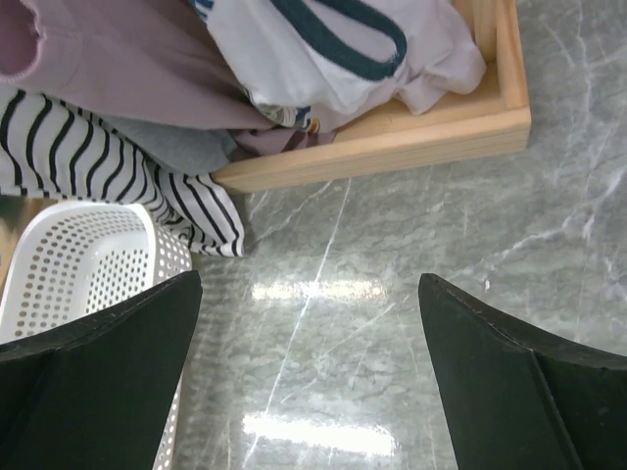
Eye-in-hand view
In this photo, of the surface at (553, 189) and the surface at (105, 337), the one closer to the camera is the surface at (105, 337).
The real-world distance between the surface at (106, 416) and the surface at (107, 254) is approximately 501mm.
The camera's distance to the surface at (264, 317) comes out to 413mm.
